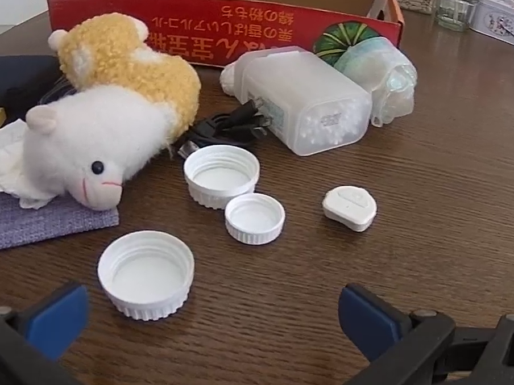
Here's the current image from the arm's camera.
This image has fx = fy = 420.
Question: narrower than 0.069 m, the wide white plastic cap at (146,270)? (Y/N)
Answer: Y.

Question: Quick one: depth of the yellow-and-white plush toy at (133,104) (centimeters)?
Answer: It's 22.3 cm away.

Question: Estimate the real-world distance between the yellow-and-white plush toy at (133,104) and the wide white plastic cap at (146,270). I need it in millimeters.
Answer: Approximately 92 mm.

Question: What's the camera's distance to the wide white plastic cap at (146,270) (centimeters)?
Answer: It's about 18.4 cm away.

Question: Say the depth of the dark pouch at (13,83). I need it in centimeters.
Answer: Approximately 29.9 cm.

